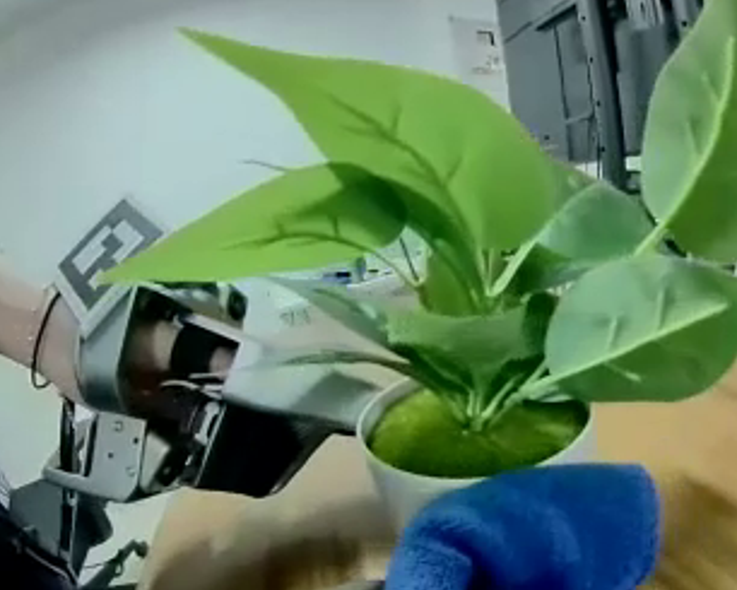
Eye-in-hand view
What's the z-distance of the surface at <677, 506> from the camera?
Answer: Around 127 millimetres.
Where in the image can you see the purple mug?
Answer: Not in the image.
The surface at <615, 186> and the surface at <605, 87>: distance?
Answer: Around 194 millimetres.
